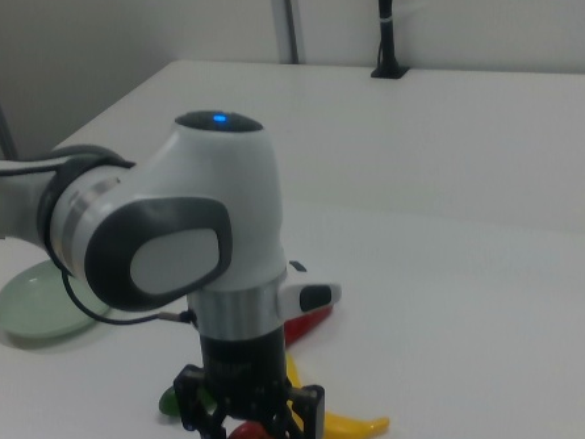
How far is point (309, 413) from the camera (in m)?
0.698
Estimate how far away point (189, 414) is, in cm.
75.1
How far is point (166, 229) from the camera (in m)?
0.560
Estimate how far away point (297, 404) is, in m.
0.708
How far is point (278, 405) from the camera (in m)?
0.709
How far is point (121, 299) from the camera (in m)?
0.571
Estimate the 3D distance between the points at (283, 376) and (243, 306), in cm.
9.7
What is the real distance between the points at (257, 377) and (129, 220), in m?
0.200
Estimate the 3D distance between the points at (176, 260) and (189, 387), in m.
0.211
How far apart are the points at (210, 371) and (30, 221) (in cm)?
19.7
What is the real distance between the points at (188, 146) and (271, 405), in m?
0.257
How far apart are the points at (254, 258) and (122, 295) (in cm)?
11.3
